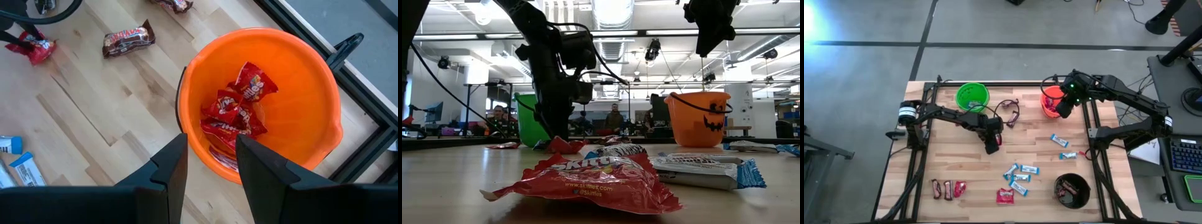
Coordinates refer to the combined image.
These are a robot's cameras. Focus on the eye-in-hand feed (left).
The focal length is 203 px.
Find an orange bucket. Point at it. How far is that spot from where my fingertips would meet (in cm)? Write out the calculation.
Where the fingertips would meet: pixel (217, 145), depth ≈ 10.9 cm
Orange bucket: pixel (292, 74), depth ≈ 25.1 cm
Forward = object depth − fingertip depth = 25.1 − 10.9 = 14.2 cm
Right of the fingertips ≈ 10.7 cm
Down from the fingertips ≈ -6.4 cm
Straight-line distance = √(forward² + right² + down²) = √(14.2² + 10.7² + (-6.4)²) = 18.9 cm
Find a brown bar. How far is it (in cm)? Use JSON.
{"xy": [127, 37], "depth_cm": 33.1}
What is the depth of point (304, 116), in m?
0.25
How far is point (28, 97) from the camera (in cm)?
34.9
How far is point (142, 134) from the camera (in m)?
0.34
